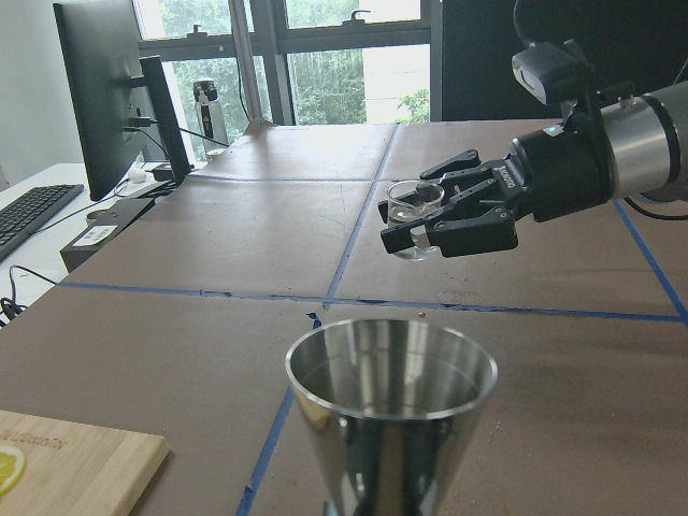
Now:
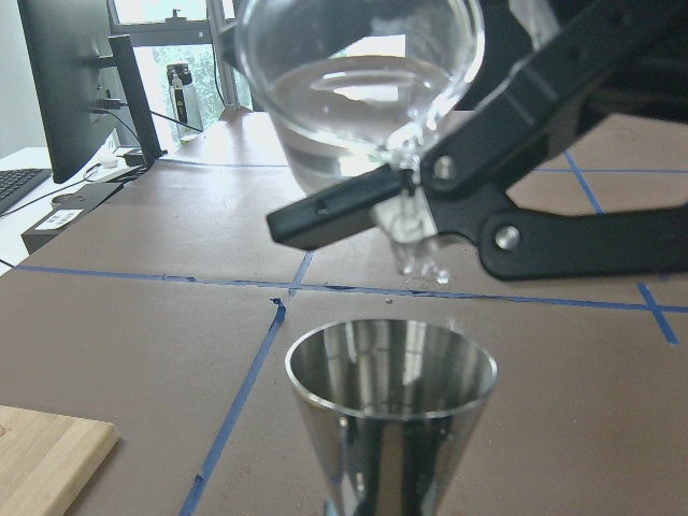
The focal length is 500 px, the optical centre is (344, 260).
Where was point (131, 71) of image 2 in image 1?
[160, 89]
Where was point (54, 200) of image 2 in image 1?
[88, 216]
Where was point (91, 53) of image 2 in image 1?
[124, 74]
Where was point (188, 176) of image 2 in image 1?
[218, 192]
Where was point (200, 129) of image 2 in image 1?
[226, 144]
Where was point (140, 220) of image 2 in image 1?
[174, 236]
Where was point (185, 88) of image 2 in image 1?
[210, 104]
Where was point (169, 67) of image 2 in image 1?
[195, 84]
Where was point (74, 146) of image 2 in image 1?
[108, 164]
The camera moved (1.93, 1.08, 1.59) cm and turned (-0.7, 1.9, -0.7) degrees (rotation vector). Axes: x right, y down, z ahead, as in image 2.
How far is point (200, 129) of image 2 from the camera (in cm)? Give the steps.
Same point in image 1: (226, 144)
Lens distortion: small
Corrected for the turn = (226, 144) rotated by (0.7, -1.9, 0.7) degrees = (209, 135)
Disparity in x = 209 - 200 = 9 px, too small to triangulate
Depth: about 133.5 cm
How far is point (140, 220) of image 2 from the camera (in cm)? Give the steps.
Same point in image 1: (174, 236)
Lens distortion: small
Corrected for the turn = (174, 236) rotated by (0.7, -1.9, 0.7) degrees = (156, 227)
Disparity in x = 156 - 140 = 16 px
Pixels from centre = 156 - 344 = -188 px
Depth = (focal length * move right - pixels from centre * move ahead) / disparity = (500 * 1.93 - (-188) * 1.59) / 16 = (965 - (-298.92)) / 16 = 1263.92 / 16 = 79.0 cm
